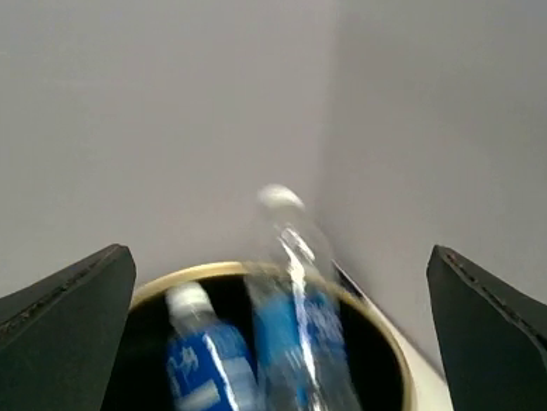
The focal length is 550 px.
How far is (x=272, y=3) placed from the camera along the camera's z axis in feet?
2.317

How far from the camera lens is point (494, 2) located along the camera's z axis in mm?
493

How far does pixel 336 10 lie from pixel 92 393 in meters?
0.667

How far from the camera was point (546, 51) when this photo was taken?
0.459 m

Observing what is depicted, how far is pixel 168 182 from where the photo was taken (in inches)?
29.76

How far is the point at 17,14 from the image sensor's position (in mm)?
568

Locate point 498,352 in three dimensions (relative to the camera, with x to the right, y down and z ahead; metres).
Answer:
(0.041, 0.027, 0.098)

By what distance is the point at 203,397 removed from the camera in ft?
1.213

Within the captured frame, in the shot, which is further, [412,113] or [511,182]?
[412,113]

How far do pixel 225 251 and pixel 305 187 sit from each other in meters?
0.163

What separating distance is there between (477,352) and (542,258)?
464 millimetres

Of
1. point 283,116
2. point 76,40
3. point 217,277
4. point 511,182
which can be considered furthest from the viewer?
point 283,116

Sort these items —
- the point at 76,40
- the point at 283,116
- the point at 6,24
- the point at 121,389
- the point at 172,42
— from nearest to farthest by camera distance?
the point at 121,389
the point at 6,24
the point at 76,40
the point at 172,42
the point at 283,116

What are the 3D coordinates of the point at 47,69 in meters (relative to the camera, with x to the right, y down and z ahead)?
(-0.246, -0.148, 0.608)

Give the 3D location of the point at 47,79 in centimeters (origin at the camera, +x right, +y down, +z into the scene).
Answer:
(-24.7, -13.8, 61.3)

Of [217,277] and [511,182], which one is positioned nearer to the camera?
[217,277]

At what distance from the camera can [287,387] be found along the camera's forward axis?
1.124ft

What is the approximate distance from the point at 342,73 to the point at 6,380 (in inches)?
27.02

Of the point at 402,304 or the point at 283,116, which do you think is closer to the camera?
the point at 402,304

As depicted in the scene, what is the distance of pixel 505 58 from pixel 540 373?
1.577ft

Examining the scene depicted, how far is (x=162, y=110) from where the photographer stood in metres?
0.700

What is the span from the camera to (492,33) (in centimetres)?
50.3

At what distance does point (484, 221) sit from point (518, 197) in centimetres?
5.6
